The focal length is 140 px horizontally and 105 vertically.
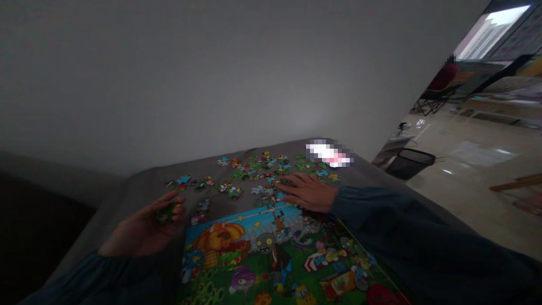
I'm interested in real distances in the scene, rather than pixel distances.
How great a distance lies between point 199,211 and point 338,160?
42.0 centimetres

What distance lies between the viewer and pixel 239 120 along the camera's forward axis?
52.4cm

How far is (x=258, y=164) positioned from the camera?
1.463ft

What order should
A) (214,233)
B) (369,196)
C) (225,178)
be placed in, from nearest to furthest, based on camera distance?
(369,196), (214,233), (225,178)

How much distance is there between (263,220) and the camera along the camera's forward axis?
28.7 centimetres

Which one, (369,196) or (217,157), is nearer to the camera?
(369,196)

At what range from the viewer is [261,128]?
52.8 cm

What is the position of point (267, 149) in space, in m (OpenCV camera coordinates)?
(-0.014, -0.016, 0.518)

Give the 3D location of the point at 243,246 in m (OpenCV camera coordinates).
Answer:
(-0.047, 0.219, 0.246)

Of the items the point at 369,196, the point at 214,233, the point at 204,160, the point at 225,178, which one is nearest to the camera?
the point at 369,196

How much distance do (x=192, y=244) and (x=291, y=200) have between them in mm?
204

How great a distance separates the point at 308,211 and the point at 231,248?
0.166 meters

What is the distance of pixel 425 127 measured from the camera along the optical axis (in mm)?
3247

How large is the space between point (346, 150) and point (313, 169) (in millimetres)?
152

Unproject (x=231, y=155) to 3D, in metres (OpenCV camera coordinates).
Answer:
(-0.136, 0.015, 0.491)

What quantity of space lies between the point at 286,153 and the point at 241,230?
1.012ft

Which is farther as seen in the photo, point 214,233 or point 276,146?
point 276,146

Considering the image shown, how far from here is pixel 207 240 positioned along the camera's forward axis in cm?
25.9

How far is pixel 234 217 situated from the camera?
29.6cm

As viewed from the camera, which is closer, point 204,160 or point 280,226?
point 280,226

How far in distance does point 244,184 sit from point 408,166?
4.986ft

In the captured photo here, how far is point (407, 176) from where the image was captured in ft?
3.946

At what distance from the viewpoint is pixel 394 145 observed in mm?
1247
